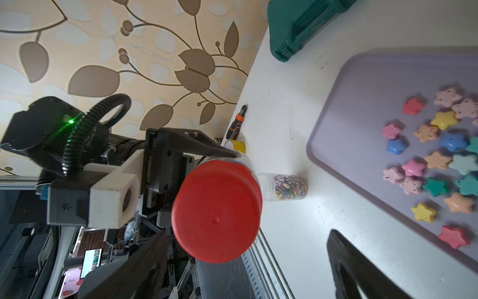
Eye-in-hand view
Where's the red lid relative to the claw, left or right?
Left.

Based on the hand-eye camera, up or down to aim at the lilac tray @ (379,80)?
Up.

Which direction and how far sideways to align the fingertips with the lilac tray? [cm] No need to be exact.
23 centimetres to the right.

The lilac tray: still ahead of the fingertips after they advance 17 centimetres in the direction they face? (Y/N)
Y.

